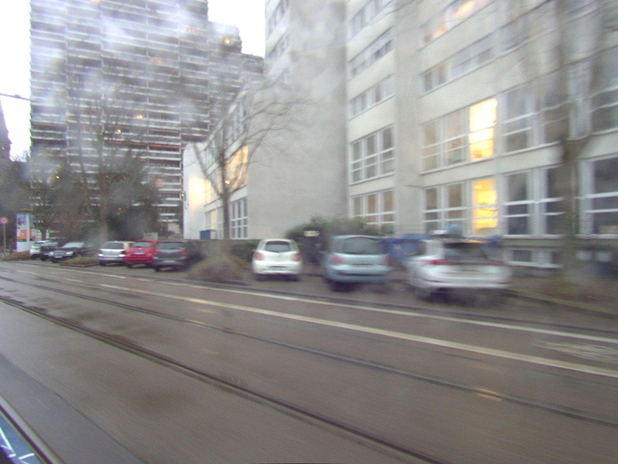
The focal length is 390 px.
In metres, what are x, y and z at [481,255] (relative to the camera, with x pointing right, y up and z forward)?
(3.60, -0.48, 8.15)

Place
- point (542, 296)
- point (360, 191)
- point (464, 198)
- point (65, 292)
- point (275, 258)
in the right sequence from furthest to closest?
point (360, 191) > point (464, 198) > point (275, 258) > point (65, 292) > point (542, 296)

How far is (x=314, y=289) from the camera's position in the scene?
11380 mm

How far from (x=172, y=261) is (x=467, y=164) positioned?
15273mm

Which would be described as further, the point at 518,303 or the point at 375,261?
the point at 375,261

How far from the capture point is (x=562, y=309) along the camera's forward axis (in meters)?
7.92

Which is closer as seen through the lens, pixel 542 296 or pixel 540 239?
pixel 542 296

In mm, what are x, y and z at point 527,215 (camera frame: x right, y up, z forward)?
(9525, 703, 17023)

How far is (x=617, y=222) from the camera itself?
12.8m

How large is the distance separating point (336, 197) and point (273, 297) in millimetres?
16576

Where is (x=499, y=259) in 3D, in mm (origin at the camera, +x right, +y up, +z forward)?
(3964, -547, 8116)

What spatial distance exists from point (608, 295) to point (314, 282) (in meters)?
8.04

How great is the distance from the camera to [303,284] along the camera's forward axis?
44.6 ft

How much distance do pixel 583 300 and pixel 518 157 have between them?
418 inches

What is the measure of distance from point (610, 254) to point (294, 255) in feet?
35.1

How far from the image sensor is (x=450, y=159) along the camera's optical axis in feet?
78.9

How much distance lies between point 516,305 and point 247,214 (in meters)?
20.0

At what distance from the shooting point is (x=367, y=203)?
1011 inches

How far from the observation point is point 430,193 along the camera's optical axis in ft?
76.7

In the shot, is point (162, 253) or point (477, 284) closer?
point (477, 284)

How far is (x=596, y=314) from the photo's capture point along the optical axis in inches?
286

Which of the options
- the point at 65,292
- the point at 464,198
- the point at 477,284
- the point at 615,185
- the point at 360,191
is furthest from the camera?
the point at 360,191

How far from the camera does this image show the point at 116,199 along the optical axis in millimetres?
31635
